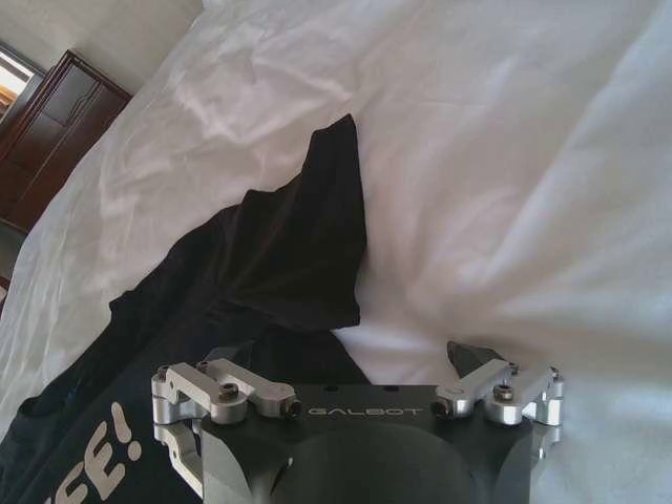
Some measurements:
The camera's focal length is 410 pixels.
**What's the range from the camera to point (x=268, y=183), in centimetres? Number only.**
40.5

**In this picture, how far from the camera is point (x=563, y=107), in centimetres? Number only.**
20.1

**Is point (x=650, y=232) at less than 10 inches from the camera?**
yes

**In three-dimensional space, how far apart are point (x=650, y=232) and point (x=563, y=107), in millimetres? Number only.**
79

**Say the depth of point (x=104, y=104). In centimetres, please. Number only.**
260.0

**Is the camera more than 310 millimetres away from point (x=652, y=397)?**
no

